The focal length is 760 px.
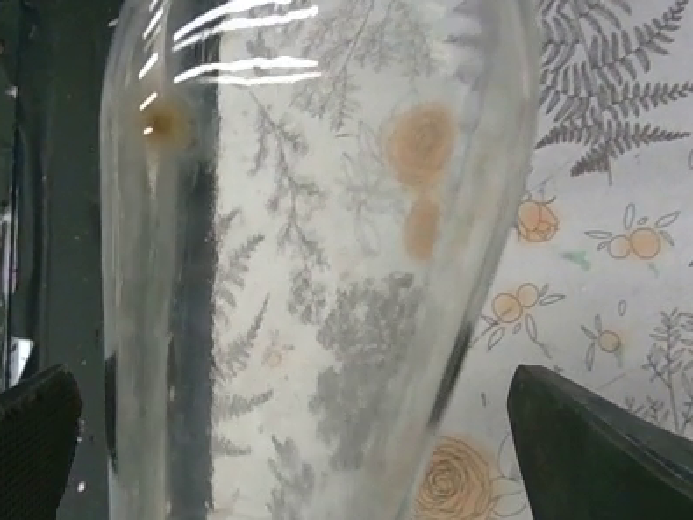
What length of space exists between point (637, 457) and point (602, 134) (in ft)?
0.840

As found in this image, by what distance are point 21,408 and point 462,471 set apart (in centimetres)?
22.7

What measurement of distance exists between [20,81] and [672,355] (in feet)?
1.112

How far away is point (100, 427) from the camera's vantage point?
1.122 feet

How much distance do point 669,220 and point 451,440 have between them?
4.96 inches

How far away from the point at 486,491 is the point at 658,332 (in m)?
0.093

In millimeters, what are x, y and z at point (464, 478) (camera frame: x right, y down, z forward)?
(47, 89, 309)

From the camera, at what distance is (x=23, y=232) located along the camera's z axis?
1.221 feet

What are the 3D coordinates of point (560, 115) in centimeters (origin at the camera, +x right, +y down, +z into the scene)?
(9.2, -6.2, 33.6)

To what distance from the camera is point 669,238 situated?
12.45 inches

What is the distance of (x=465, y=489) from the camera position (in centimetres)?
30.8

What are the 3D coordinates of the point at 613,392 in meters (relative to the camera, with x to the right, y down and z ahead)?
(0.106, 0.053, 0.307)

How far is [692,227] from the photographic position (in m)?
0.315

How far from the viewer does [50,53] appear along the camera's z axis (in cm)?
39.3

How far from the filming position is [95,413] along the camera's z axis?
1.129 feet

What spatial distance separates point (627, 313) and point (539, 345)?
0.037 meters

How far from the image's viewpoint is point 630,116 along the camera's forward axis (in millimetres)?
330

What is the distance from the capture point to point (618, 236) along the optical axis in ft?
1.050
